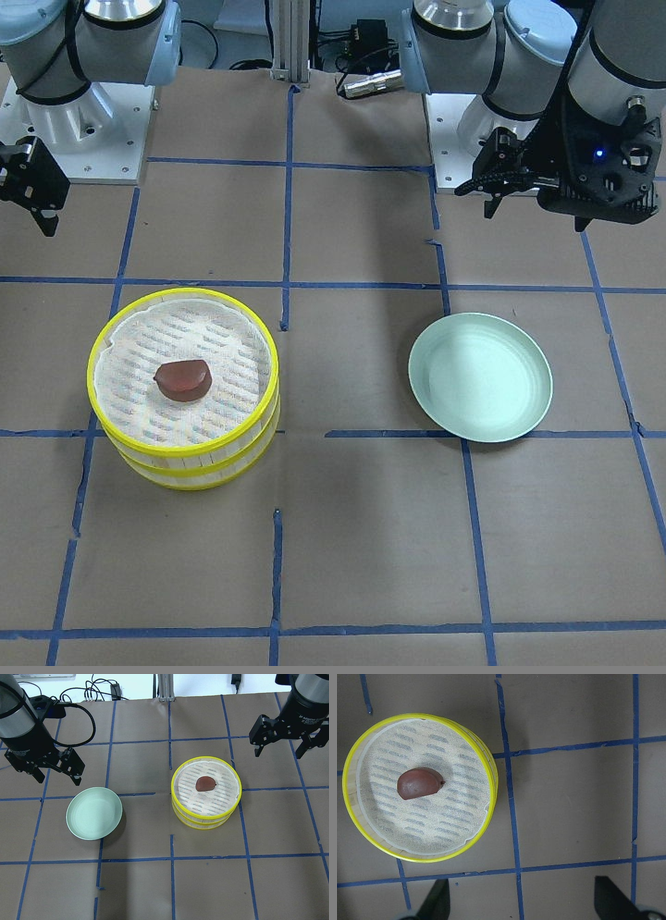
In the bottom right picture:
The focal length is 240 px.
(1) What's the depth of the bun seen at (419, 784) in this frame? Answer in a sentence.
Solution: That's 35cm.
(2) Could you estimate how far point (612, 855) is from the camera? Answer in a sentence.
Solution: The depth is 49cm.
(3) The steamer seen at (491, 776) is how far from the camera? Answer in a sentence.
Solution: It's roughly 34cm from the lens.
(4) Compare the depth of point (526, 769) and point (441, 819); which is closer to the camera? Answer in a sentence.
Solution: Point (441, 819) is in front.
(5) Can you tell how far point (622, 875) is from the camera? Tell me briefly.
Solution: Somewhere near 49cm.
